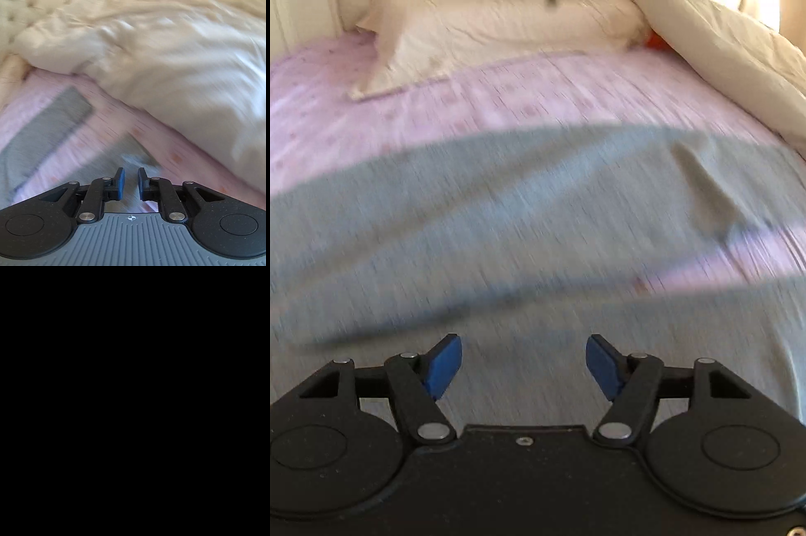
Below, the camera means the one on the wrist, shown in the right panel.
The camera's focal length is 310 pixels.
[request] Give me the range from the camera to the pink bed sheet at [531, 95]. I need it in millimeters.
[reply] ~356 mm
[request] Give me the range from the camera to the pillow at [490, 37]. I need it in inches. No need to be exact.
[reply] ~17 in
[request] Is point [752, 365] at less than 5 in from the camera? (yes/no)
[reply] No
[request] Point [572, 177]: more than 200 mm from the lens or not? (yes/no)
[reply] Yes
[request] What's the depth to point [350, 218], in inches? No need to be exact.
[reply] ~8 in
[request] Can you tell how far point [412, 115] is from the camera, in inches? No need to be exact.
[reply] ~13 in
